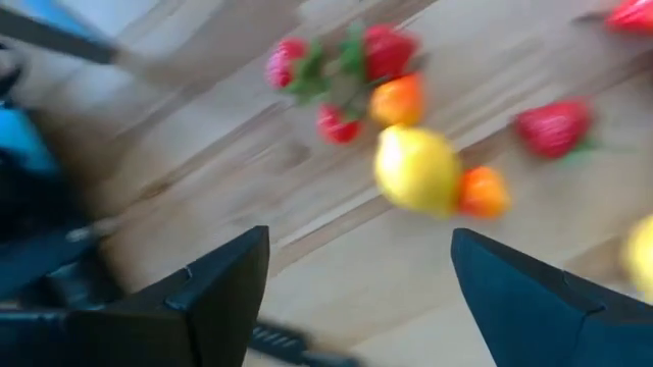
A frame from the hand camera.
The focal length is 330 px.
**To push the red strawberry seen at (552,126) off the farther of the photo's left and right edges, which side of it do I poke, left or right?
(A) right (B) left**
(A)

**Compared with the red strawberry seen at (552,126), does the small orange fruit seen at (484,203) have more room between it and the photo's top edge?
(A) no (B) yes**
(B)

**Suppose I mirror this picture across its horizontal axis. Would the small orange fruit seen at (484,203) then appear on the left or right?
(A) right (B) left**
(A)

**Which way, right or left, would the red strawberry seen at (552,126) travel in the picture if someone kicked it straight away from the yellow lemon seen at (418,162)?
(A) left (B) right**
(B)

